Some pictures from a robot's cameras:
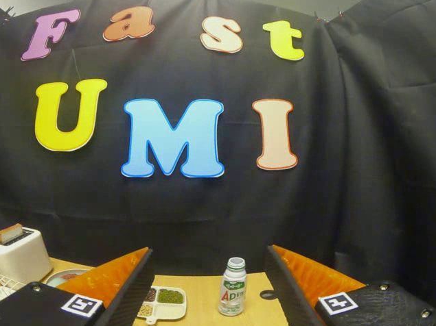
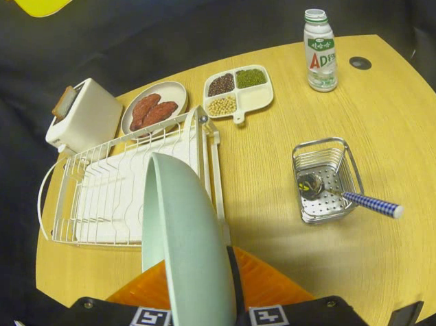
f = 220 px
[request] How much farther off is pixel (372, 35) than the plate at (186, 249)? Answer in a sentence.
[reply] The gap is 35.4 cm.
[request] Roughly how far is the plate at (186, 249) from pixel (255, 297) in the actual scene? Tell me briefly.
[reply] roughly 3.9 cm
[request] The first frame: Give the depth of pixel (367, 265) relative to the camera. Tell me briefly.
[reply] Approximately 62.9 cm.
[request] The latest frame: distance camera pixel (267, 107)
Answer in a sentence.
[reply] It's about 44.1 cm away.
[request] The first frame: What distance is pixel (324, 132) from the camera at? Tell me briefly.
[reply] Close to 81.6 cm.
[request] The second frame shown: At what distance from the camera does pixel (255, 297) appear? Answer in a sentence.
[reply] It's about 7.9 cm away.
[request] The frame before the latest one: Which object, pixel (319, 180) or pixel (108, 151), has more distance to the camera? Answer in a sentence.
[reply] Pixel (319, 180) is further.
